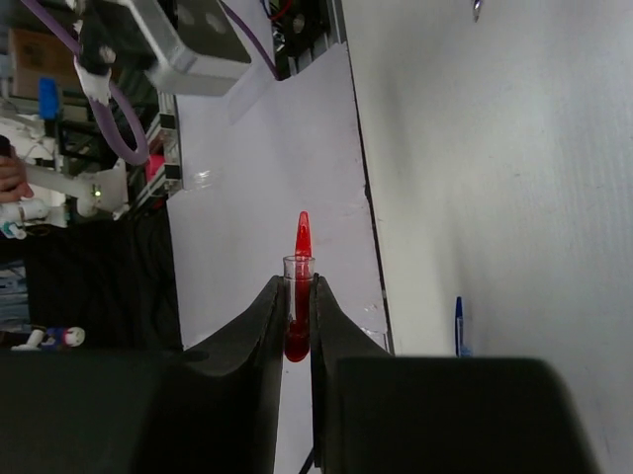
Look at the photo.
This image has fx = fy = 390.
Could you estimate how far the spot at (325, 270) is from the camera? (in cm) Digits only.
42.1
Check whether the distance from the camera to the spot at (436, 32) is below 10 centimetres.
No.
Is the spot at (480, 224) more remote from the camera than the spot at (187, 234)?
No.
